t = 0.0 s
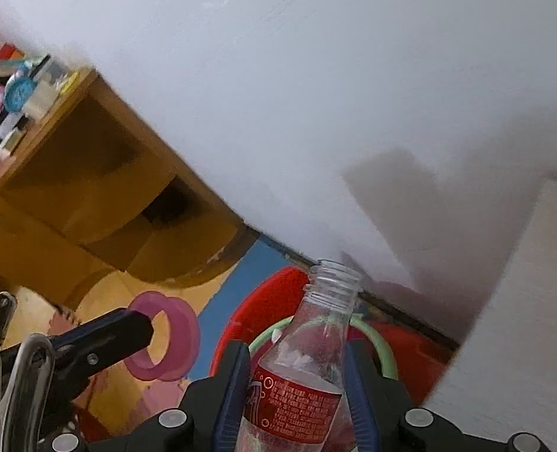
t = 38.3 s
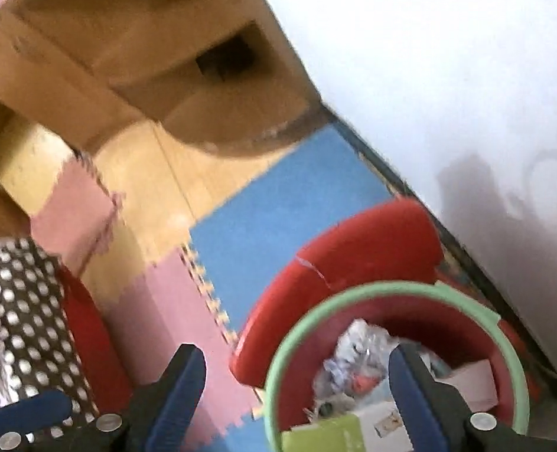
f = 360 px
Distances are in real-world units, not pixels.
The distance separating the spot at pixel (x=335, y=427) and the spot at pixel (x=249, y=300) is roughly 65.3 cm.
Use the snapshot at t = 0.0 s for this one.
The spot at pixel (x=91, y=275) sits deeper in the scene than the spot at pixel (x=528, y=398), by 143.6 cm.
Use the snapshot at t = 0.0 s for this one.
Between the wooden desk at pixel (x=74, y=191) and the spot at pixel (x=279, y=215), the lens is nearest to the spot at pixel (x=279, y=215).
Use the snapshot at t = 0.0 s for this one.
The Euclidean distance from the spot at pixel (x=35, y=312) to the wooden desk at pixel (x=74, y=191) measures 101.6 cm.
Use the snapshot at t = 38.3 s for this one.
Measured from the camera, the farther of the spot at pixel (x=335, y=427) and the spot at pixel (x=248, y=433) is the spot at pixel (x=248, y=433).
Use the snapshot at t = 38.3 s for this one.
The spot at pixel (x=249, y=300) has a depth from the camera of 90.6 cm.
